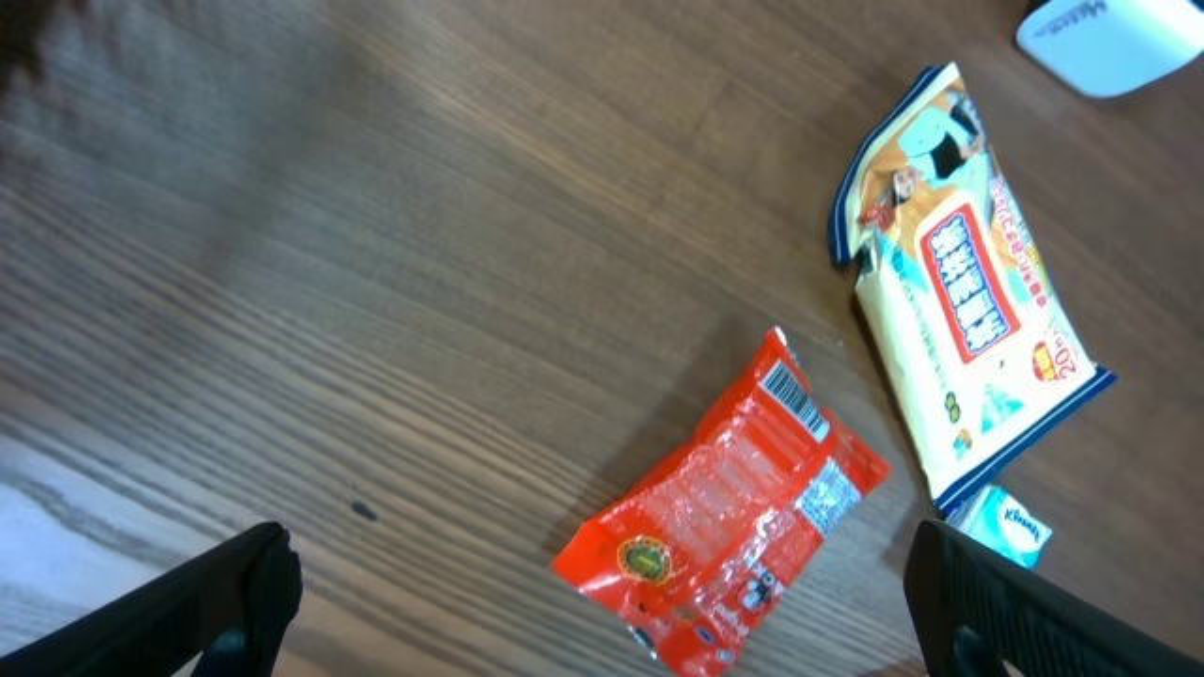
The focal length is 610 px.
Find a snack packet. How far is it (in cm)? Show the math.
Location: (687, 557)
Edges: (629, 623), (830, 415)
Size in pixels = √((830 - 629)² + (623 - 415)²) = 289 px
Physical size ≈ 15.0 cm
Distance = focal length · physical size / size in pixels = 610 · 15.0 / 289 = 31.7 cm
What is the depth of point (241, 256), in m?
0.275
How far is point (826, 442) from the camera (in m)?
0.309
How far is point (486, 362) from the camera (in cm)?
30.4
